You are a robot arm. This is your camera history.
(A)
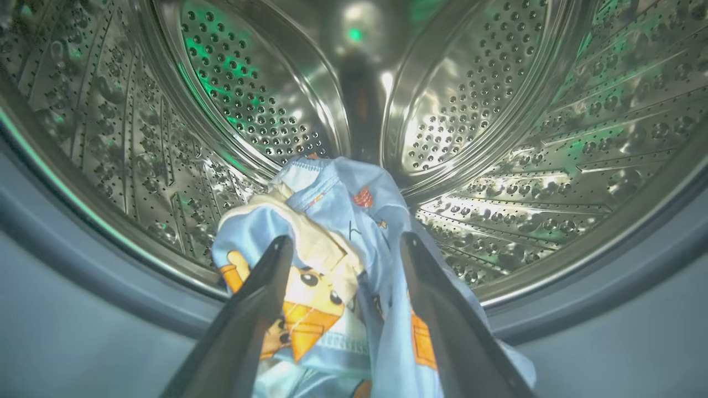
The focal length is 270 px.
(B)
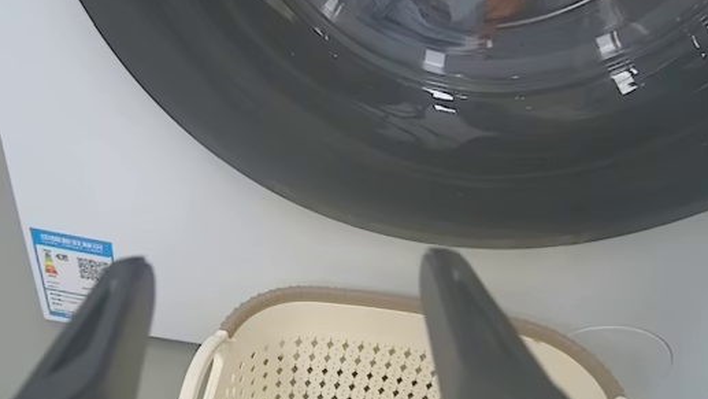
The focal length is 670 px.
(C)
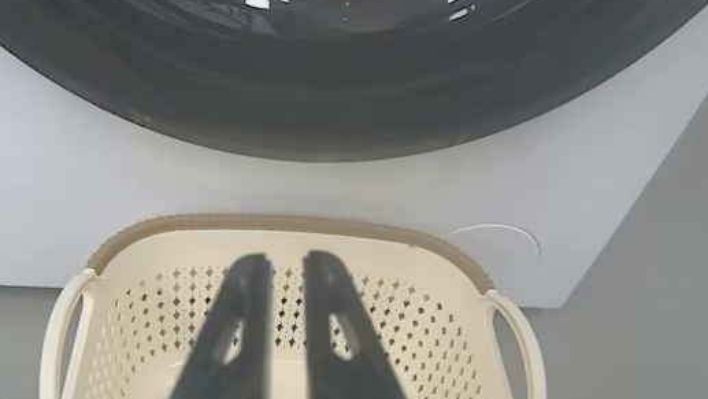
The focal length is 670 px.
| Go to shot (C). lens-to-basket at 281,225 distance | 494 mm. |
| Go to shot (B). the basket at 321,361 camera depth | 537 mm. |
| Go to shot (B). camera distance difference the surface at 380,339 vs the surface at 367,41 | 111 mm. |
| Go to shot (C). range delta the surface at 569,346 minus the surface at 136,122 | 238 mm. |
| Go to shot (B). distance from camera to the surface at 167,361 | 573 mm. |
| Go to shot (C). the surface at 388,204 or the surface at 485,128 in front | The surface at 485,128. |
